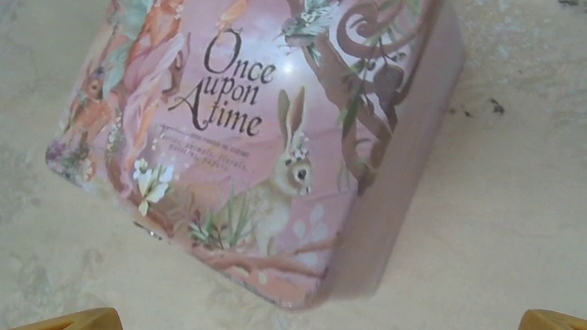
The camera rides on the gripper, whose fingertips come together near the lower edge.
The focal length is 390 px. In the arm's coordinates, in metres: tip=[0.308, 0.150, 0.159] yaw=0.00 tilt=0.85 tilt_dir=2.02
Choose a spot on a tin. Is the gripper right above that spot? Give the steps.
Tin: pixel (268, 119)
Going straight down, the gripper lands at: (436, 310)
Gap right in the picture ≈ -0.058 m
Gap up in the picture ≈ 0.092 m
Picture right, in the arm's axes = (cos(yaw), sin(yaw)) = (cos(0.00), sin(0.00)) = (1.000, 0.000)
Picture up, in the arm's axes = (-sin(yaw), cos(yaw)) = (0.000, 1.000)
Move = gap right × picture right + gap up × picture up = -0.058 × (1.000, 0.000) + 0.092 × (0.000, 1.000) = (-0.058, 0.092) m
Goal = tip + move = (0.308, 0.150) + (-0.058, 0.092) = (0.250, 0.242) m
Distance to move = √((-0.058)² + 0.092²) = 0.109 m
Lined up (within 0.02 m)? 0.109 ≥ 0.02, so no
